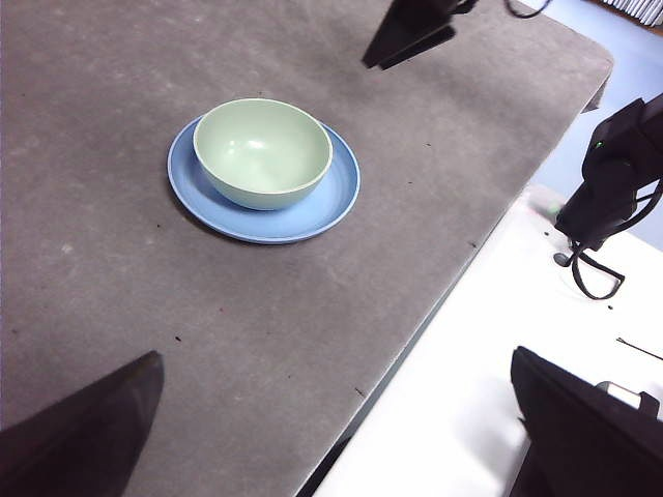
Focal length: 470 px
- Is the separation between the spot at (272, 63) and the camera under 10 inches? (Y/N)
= N
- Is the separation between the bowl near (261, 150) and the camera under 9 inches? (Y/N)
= N
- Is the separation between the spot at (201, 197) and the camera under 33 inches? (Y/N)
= Y
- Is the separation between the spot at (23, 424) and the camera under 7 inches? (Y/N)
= Y
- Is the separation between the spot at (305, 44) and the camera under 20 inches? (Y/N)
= N
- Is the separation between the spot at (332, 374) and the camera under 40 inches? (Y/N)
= Y
